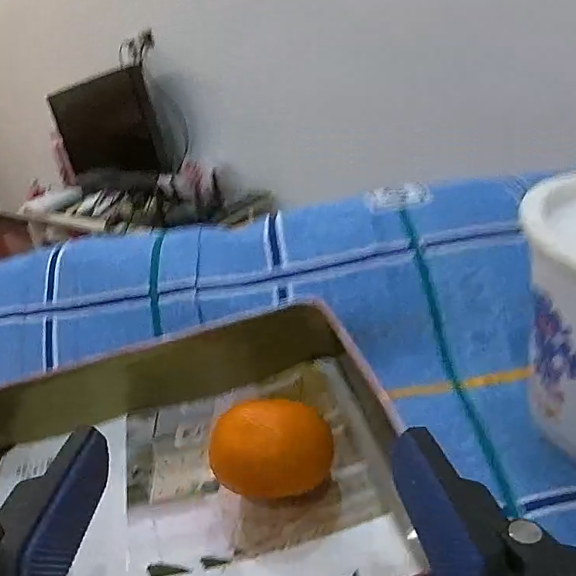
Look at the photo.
- Set the gripper width for the orange located at (266, 446): how wide is it, in cm?
- Probably around 4.8 centimetres.
